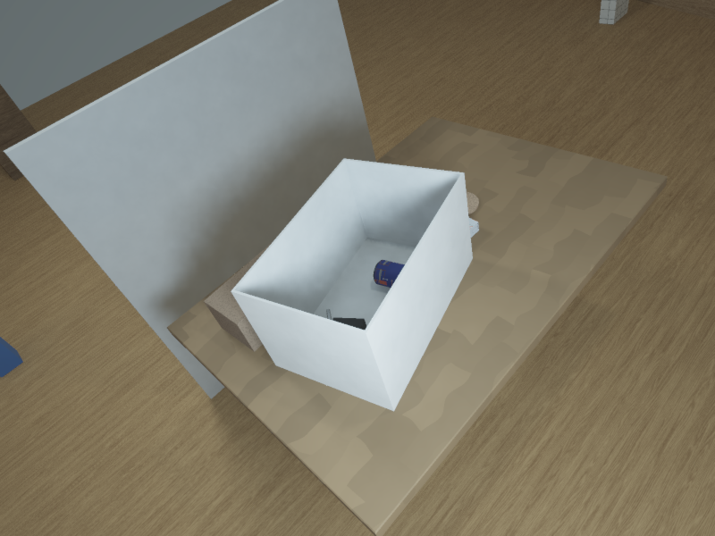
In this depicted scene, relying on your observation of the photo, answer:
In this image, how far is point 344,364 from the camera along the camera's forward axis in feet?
2.682

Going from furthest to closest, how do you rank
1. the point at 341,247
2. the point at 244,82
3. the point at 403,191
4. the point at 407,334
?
the point at 244,82 > the point at 341,247 > the point at 403,191 > the point at 407,334

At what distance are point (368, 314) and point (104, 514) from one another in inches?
45.95

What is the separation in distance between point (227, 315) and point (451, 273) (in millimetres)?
441

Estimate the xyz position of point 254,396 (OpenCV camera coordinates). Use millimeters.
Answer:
(-193, 240, 945)

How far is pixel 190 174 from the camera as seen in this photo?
54.17 inches

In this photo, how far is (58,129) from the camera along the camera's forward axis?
1.112 meters

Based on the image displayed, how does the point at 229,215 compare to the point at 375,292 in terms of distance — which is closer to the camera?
the point at 375,292

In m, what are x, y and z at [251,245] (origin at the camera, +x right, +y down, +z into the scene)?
(-0.340, -0.073, 1.619)

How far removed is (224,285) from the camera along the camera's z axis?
41.11 inches

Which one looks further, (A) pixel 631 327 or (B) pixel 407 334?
(A) pixel 631 327

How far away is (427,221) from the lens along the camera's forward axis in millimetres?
1044

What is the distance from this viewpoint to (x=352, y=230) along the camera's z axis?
3.667 ft

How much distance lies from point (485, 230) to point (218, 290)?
1.930 ft

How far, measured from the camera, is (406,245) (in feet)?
3.715

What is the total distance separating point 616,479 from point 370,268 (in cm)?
85.1

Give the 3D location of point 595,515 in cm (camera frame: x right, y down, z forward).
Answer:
(58.8, 61.0, 124.4)

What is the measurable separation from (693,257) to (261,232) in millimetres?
1452

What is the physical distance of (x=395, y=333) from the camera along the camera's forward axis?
31.29 inches

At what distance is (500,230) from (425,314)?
1.069 feet

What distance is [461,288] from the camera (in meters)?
1.011

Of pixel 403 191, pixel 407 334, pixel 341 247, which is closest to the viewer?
pixel 407 334

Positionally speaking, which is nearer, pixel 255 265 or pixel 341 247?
pixel 255 265
